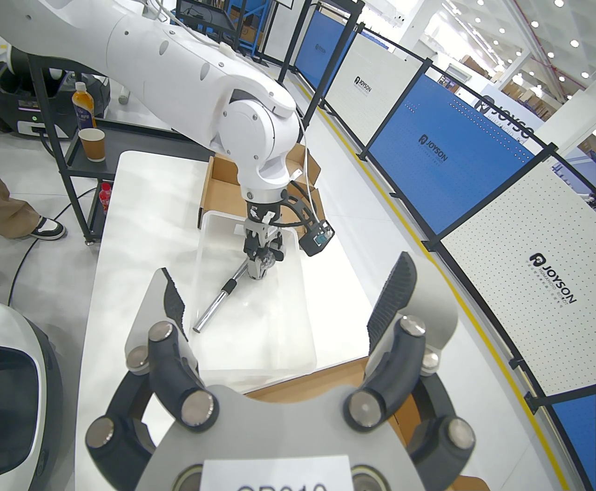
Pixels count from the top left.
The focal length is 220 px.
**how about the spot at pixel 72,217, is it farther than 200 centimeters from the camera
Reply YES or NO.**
NO

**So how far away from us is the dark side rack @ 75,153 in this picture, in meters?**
0.701 meters from the camera.

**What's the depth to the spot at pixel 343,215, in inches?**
The camera is 71.1 inches from the spot at pixel 343,215.

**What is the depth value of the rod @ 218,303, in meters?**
0.413 meters from the camera.

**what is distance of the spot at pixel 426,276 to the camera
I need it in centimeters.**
The spot at pixel 426,276 sits about 8.2 centimeters away.

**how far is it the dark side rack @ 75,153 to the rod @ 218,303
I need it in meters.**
That's roughly 0.766 meters.

